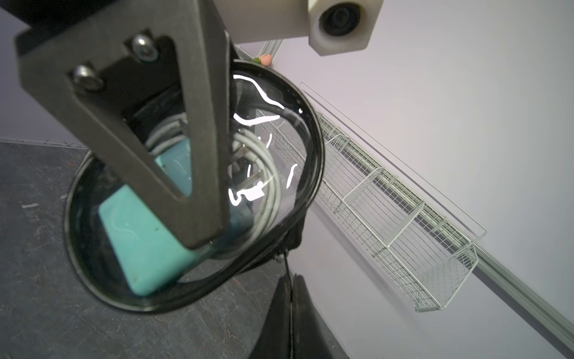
Calculate the distance from point x=421, y=156 to the teal charger near x=145, y=248. (Unit: mm) Reply in plain English. Approximately 513 millimetres.
Calculate the distance from point x=423, y=13 to point x=292, y=322. (Unit: mm) Reply in plain English. Approximately 626 millimetres.
Calculate the distance from point x=408, y=333 to point x=276, y=321. (Unit: mm) Reply in plain English. Approximately 549 millimetres.
Calculate the distance from point x=500, y=250 to point x=361, y=298. (Unit: mm) Reply in plain English. Approximately 296 millimetres.
From the camera's point of view, is point x=408, y=333 more than 190 millimetres away? Yes or no? Yes
Is it the case that the teal charger near x=145, y=248 is closer to the camera than point x=361, y=298? Yes or no? Yes
